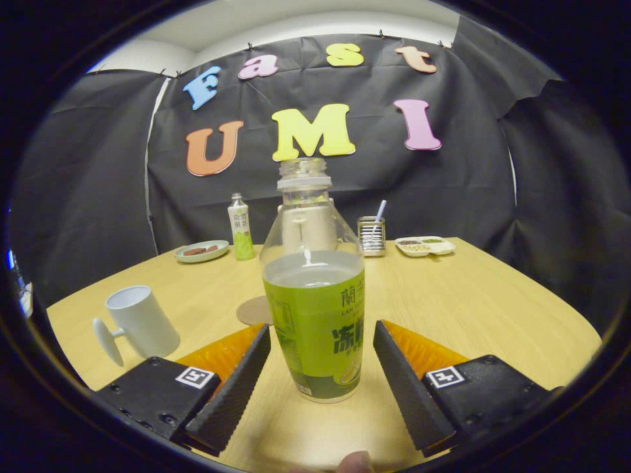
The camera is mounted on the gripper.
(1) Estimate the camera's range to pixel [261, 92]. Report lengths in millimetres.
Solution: 743 mm
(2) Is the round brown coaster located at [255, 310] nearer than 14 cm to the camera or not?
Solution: nope
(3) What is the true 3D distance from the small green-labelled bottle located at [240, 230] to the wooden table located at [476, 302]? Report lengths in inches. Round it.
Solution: 24 in
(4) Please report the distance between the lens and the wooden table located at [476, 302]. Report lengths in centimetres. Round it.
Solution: 24 cm
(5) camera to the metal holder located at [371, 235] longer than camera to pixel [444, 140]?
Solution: nope
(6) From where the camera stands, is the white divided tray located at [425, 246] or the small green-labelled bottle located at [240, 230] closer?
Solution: the white divided tray
